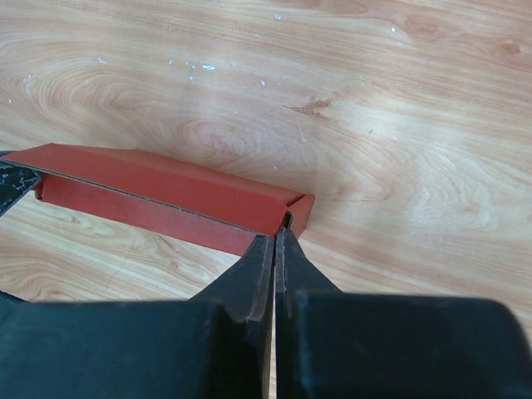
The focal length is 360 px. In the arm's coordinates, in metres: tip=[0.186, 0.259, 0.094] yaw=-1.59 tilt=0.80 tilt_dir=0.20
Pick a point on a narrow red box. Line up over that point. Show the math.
Narrow red box: pixel (136, 187)
Spot straight below the gripper: (294, 212)
Offset right in the image ≈ -0.049 m
Offset up in the image ≈ 0.022 m
Image right, in the arm's axes = (cos(yaw), sin(yaw)) = (cos(-1.59), sin(-1.59)) = (-0.019, -1.000)
Image up, in the arm's axes = (-sin(yaw), cos(yaw)) = (1.000, -0.019)
Move = offset right · image right + offset up · image up = -0.049 · (-0.019, -1.000) + 0.022 · (1.000, -0.019) = (0.023, 0.049) m
New position = tip + move = (0.186, 0.259) + (0.023, 0.049) = (0.209, 0.308) m
Distance to move = √(0.023² + 0.049²) = 0.054 m
Lined up to begin with (within 0.02 m)? 0.054 ≥ 0.02, so no
